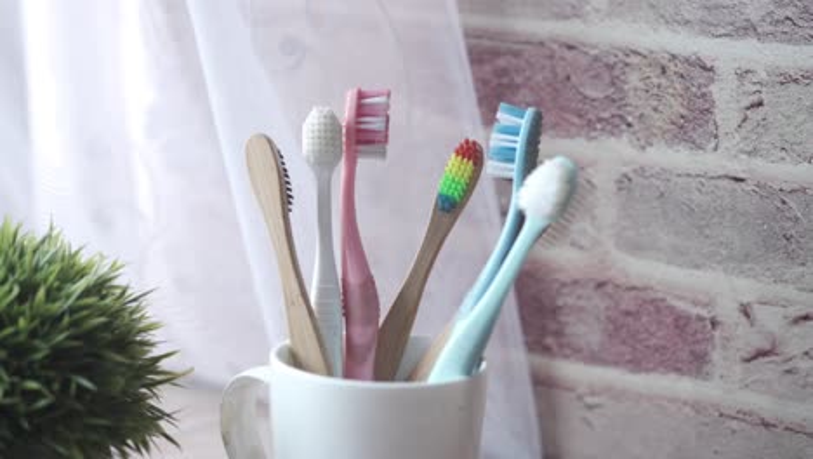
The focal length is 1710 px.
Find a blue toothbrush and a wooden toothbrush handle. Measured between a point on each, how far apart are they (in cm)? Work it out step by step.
Blue toothbrush: pixel (506, 166), depth ≈ 67.6 cm
Wooden toothbrush handle: pixel (285, 252), depth ≈ 67.4 cm
Offset in the image plane ≈ 9.4 cm
Depth offset = 67.6 - 67.4 = 0.2 cm
Total distance = √(offset in the image plane² + depth offset²) = √(9.4² + 0.2²) = 9.4 cm
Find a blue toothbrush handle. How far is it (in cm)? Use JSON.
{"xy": [483, 313], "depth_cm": 64.2}
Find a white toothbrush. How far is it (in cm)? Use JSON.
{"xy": [323, 266], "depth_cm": 68.3}
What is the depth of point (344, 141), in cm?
69.0
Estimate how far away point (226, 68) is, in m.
0.77
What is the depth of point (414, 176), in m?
0.81
